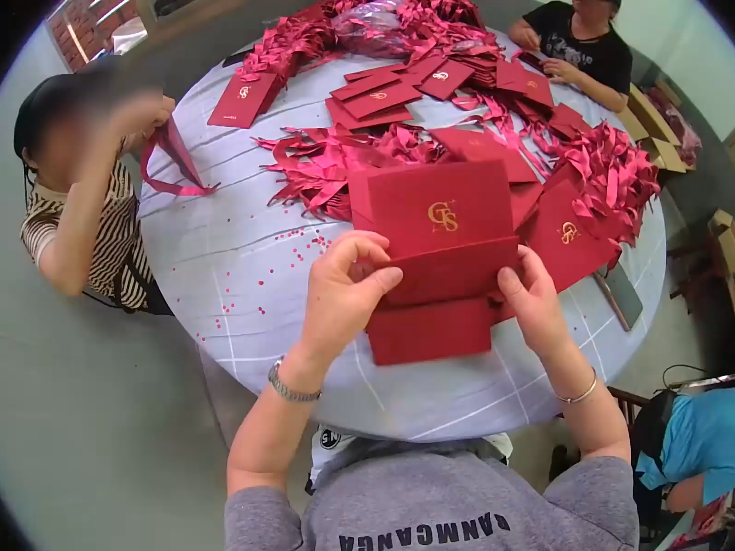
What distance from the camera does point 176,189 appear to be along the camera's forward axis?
43.7 cm

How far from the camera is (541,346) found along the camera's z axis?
0.797ft

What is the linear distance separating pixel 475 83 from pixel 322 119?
35.5cm

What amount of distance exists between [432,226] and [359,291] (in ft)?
0.328

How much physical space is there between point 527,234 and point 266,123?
527 mm

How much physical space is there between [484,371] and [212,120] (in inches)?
28.45

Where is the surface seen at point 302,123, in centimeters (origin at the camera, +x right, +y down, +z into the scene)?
(-12.9, -29.4, 47.9)

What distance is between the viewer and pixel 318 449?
17.26 inches

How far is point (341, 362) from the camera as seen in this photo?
1.098 ft

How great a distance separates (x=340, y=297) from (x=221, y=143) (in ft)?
1.522

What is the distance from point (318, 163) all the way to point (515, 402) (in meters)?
0.466

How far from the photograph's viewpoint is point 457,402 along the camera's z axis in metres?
0.315

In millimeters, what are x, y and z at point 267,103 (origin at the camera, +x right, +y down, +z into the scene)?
(-216, -369, 490)

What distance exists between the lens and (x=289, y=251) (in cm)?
38.4

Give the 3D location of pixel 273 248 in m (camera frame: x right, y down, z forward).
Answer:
(-0.134, -0.040, 0.387)

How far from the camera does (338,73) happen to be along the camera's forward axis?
54.7 cm

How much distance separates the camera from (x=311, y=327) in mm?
237

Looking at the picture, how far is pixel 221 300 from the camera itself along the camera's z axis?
1.189ft
